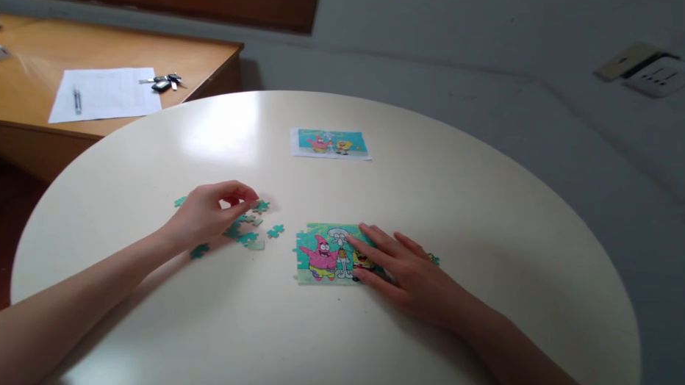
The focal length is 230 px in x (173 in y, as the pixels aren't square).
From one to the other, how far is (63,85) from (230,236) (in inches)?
25.11

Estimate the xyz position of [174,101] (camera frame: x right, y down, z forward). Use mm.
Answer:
(-390, -290, 484)

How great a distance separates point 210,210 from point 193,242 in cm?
4.3

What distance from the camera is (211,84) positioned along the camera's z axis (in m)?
0.607

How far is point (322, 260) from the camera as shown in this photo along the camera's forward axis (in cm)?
28.2

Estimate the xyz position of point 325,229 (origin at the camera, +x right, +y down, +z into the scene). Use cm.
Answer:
(-2.3, 6.5, 31.6)

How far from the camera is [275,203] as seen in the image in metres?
0.320

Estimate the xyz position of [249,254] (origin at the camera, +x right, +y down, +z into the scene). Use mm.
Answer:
(-109, 98, 258)

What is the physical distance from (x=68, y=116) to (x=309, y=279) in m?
0.607

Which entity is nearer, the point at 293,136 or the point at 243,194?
the point at 243,194

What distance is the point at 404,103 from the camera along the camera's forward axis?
3.969 ft

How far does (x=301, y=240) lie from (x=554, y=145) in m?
1.219

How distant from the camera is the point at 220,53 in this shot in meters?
0.708

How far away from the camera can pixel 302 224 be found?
310 millimetres

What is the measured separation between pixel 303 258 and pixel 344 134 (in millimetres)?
340

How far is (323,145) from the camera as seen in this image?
447 millimetres

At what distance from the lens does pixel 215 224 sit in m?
0.212

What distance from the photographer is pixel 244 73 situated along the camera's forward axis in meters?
0.913

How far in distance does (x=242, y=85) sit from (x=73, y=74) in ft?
1.942
